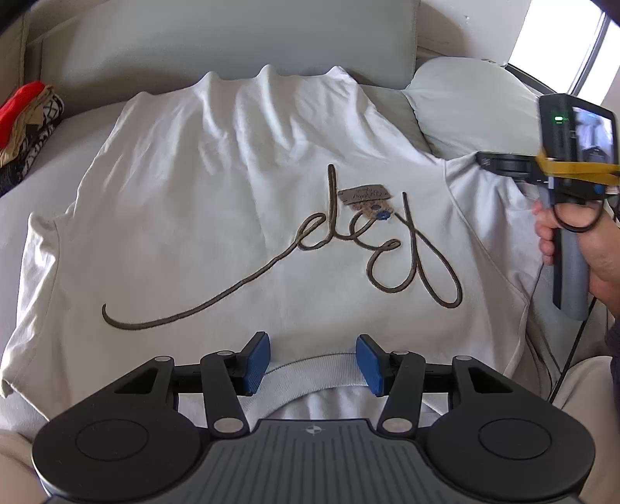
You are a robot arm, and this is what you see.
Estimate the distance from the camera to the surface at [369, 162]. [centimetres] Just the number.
29.4

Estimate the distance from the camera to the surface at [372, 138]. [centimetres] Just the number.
32.4

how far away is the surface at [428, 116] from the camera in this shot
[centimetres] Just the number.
39.3

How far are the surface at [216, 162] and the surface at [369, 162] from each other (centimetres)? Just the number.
16.3

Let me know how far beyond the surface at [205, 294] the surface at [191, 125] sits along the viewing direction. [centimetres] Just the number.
13.1

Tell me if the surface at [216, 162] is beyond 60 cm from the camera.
No.

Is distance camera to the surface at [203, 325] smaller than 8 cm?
No.

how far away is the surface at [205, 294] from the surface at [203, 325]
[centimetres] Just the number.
2.3

